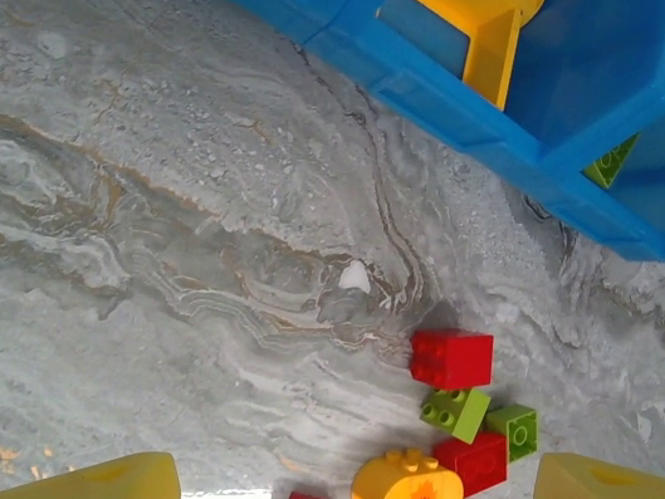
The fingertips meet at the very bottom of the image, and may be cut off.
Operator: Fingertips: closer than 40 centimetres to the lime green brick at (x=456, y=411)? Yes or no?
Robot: Yes
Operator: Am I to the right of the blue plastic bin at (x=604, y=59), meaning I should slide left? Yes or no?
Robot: No
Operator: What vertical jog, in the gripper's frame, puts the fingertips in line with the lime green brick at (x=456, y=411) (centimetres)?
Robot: Down 12.2 centimetres
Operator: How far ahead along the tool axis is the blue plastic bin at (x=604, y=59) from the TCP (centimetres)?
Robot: About 23.3 centimetres
